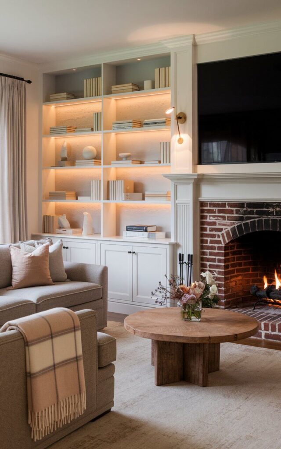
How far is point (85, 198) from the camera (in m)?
6.06
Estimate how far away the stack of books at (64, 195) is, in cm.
621.5
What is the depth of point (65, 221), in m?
6.19
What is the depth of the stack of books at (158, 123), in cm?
541.8
